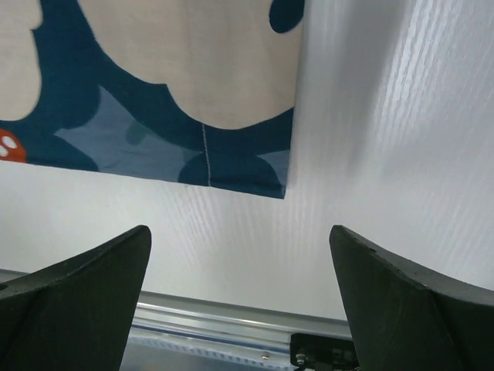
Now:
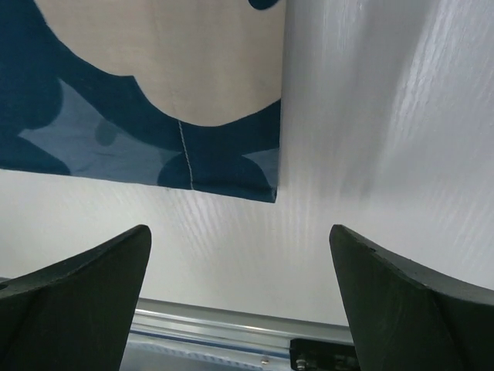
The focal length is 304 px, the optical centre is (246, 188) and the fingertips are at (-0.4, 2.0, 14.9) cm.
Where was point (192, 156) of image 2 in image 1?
[212, 155]
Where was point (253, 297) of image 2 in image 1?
[257, 291]
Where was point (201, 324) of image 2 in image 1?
[204, 318]
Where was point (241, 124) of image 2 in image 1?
[257, 128]
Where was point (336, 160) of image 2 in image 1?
[340, 160]
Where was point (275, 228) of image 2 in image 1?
[281, 223]
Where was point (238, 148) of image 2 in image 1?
[253, 149]
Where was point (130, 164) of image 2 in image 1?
[155, 162]
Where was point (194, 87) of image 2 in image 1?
[218, 95]
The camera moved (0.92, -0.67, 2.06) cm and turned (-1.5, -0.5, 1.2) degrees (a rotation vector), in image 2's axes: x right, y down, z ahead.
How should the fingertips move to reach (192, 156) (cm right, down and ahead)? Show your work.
Match in image 1: (212, 155)
Lens distortion: small
Corrected for the turn = (212, 155) rotated by (1.5, 0.5, -1.2) degrees = (214, 148)
Disparity in x = 214 - 192 = 22 px
Pixels from centre = 214 - 246 = -32 px
Depth = (focal length * move right - pixels from centre * move ahead) / disparity = (304 * 0.92 - (-32) * 2.06) / 22 = (279.68 - (-65.92)) / 22 = 345.6 / 22 = 15.7 cm
Right of the camera = (x - centre x) * depth / focal length = (192 - 246) * 15.7 / 304 = -2.8 cm
Down from the camera = (y - centre y) * depth / focal length = (156 - 188) * 15.7 / 304 = -1.7 cm
From the fingertips = (right, down, depth) - fingertips = (-2.8, -1.7, 15.7) - (-0.4, 2.0, 14.9) = (-2.4, -3.7, 0.8) cm
Would closing now pinch that exact spot? no
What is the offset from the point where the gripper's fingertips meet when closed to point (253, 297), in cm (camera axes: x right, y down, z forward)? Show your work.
Match in image 1: (257, 291)
Lens distortion: small
Corrected for the turn = (257, 291) rotated by (1.5, 0.5, -1.2) degrees = (262, 282)
Disparity in y = 282 - 297 = -15 px
Pixels from centre = 282 - 188 = 94 px
Depth = (focal length * move down - pixels from centre * move ahead) / disparity = (304 * (-0.67) - 94 * 2.06) / (-15) = (-203.68 - 193.64) / (-15) = -397.32 / (-15) = 26.5 cm
Right of the camera = (x - centre x) * depth / focal length = (253 - 246) * 26.5 / 304 = 0.6 cm
Down from the camera = (y - centre y) * depth / focal length = (297 - 188) * 26.5 / 304 = 9.5 cm
From the fingertips = (right, down, depth) - fingertips = (0.6, 9.5, 26.5) - (-0.4, 2.0, 14.9) = (1.0, 7.5, 11.6) cm
Would closing now pinch that exact spot? no
